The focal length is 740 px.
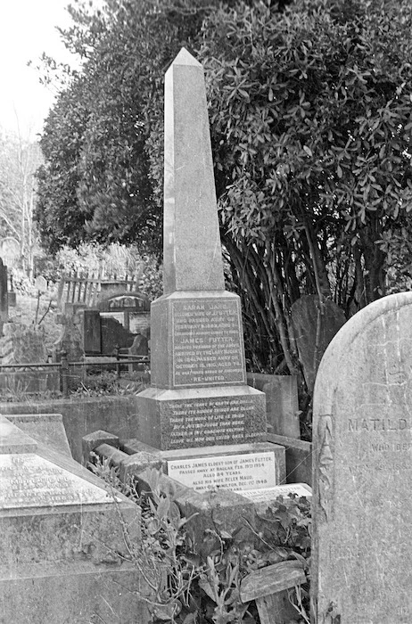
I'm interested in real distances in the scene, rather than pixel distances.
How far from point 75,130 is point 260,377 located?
20.4 feet

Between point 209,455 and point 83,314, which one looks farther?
point 83,314

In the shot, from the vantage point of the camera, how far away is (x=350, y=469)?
127 inches

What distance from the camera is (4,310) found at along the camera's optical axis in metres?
19.3

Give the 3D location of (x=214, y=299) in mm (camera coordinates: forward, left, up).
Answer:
(6824, -78, 119)

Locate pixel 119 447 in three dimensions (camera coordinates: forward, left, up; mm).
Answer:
(7219, 839, -1318)

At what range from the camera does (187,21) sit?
9.21m

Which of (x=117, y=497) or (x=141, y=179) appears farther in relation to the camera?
(x=141, y=179)

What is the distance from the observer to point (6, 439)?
4.16m

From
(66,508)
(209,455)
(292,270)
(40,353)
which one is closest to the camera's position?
(66,508)

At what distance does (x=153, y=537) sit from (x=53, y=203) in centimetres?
1086

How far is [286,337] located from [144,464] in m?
4.64

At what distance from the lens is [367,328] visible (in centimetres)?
330

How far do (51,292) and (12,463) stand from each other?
2953cm

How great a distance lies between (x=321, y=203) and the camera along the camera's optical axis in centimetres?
852

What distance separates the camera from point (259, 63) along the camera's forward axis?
792 cm

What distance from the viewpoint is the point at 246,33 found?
7973mm

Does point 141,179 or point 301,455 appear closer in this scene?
point 301,455

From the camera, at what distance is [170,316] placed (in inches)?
262

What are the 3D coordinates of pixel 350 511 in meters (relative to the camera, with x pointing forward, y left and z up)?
(3.21, -0.63, -0.87)

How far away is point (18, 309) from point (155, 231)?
1405 centimetres

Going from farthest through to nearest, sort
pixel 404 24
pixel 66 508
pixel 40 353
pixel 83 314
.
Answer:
pixel 83 314
pixel 40 353
pixel 404 24
pixel 66 508

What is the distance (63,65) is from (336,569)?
41.2 ft
